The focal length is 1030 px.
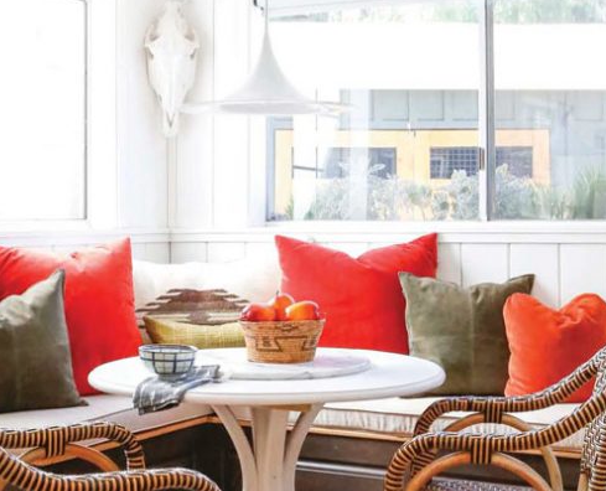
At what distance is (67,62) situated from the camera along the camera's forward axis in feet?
13.6

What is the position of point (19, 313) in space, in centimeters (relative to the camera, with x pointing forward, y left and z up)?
(321, 88, -21)

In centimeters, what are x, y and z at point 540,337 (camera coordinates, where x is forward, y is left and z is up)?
(335, -77, -30)

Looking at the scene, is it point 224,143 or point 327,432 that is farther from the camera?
point 224,143

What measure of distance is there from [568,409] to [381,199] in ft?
4.23

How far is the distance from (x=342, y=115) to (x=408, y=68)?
1.13 feet

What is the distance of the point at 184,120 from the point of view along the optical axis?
4.46 meters

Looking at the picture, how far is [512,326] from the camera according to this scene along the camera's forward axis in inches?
135

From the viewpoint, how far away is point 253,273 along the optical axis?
3981 millimetres

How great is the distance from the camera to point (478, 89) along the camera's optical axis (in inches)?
155

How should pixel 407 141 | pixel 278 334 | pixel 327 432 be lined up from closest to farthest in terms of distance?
pixel 278 334, pixel 327 432, pixel 407 141

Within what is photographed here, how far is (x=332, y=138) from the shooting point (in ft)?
14.0

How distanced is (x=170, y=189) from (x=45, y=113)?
68 centimetres

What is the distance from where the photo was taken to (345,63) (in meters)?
4.22

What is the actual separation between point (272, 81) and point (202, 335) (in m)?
1.17

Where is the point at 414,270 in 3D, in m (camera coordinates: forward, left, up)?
(3.77, -0.41, -0.09)

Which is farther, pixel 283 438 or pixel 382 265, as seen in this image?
pixel 382 265

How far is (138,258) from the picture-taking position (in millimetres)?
4286

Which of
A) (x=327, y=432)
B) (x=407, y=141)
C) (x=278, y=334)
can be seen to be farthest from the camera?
(x=407, y=141)

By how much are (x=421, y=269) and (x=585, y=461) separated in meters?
1.48

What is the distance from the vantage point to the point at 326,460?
133 inches

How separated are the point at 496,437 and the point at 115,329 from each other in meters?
1.74

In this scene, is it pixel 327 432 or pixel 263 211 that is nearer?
pixel 327 432
